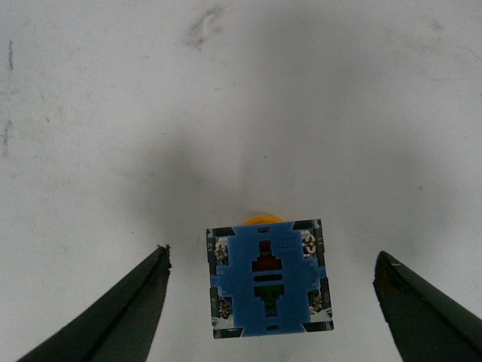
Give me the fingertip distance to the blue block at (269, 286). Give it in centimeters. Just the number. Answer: 1.9
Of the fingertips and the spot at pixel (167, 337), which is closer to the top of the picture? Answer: the fingertips
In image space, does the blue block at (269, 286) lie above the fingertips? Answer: no
